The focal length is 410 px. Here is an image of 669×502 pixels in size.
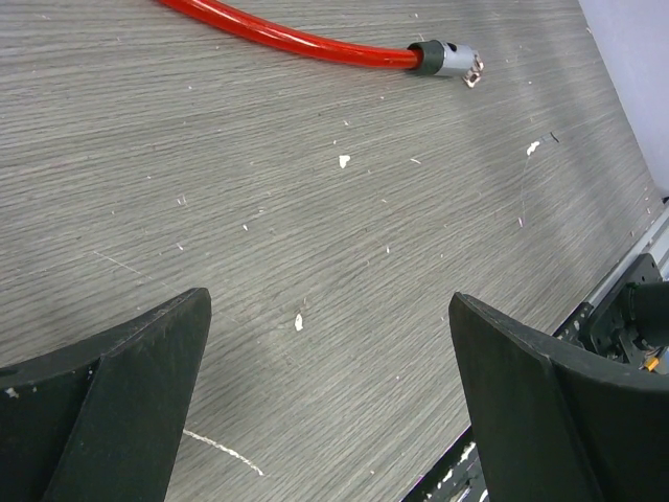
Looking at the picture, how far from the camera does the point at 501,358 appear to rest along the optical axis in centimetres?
10.3

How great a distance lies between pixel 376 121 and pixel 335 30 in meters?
0.069

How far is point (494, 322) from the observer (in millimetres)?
110

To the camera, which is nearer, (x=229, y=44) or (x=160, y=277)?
(x=160, y=277)

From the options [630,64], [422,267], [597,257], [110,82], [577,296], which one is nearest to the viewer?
[110,82]

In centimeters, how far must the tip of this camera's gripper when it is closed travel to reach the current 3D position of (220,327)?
7.1

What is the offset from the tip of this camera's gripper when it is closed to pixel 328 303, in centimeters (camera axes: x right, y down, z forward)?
(-0.1, 1.1, 8.0)

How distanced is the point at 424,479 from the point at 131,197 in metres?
0.222

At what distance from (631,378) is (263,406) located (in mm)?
161

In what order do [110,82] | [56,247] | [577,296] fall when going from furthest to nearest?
[577,296] → [110,82] → [56,247]

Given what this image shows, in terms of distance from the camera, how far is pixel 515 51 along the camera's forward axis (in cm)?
42.1

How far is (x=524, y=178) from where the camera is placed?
0.374m

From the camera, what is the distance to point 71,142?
17.6cm

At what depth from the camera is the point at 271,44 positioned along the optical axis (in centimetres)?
24.1

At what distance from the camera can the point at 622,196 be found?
491 mm

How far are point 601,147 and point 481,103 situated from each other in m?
0.228

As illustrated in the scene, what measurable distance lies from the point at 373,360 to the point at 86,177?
0.566 feet

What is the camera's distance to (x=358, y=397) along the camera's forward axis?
0.226 meters

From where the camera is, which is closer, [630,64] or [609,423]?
[609,423]

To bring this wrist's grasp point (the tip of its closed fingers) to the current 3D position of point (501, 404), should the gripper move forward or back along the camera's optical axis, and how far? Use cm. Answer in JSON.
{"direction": "back", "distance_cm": 4.6}

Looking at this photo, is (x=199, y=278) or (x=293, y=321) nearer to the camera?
(x=199, y=278)

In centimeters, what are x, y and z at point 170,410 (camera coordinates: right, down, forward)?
(-4.6, 4.4, 11.4)

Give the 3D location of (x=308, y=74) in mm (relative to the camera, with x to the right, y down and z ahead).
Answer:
(-16, -113, 258)

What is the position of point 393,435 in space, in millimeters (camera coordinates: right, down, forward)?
(34, 104, 233)

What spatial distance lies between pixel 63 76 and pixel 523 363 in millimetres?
212

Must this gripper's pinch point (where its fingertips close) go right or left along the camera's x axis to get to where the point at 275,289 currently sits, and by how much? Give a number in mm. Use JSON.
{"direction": "left", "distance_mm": 29}

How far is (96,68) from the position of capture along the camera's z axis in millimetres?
188
